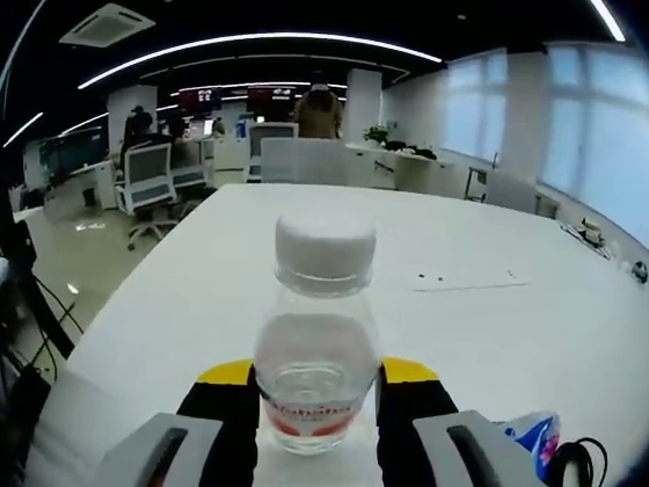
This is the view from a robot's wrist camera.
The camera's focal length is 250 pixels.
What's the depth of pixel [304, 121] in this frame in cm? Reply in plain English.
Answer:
It's roughly 223.8 centimeters from the lens.
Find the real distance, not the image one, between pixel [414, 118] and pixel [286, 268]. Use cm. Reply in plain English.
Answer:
They're about 558.2 centimeters apart.
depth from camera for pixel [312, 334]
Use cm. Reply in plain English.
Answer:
I'd say 7.5 centimeters.
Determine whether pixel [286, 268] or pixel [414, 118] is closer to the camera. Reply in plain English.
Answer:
Pixel [286, 268], by the look of it.
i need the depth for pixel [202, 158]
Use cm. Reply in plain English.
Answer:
The depth is 228.4 centimeters.
